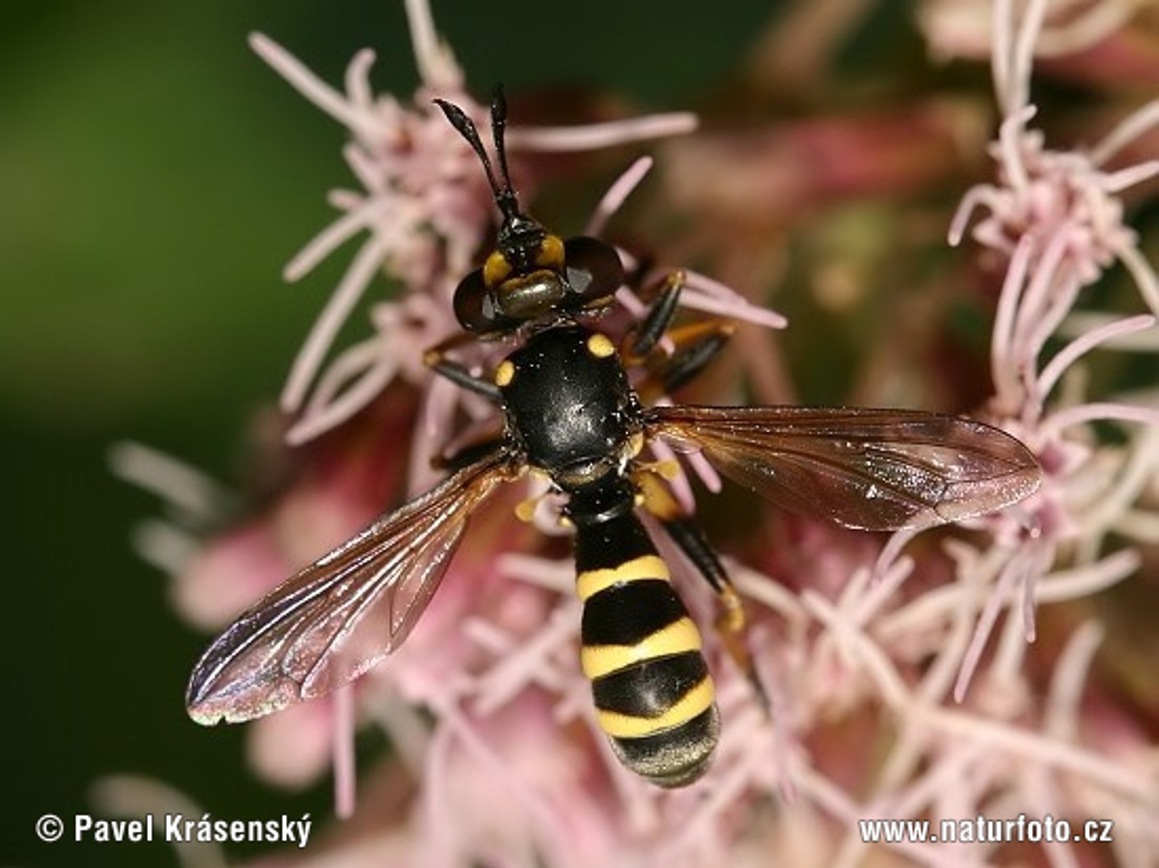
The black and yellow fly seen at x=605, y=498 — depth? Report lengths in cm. The depth is 7.0 cm.
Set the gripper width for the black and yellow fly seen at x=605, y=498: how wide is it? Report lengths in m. 0.016 m
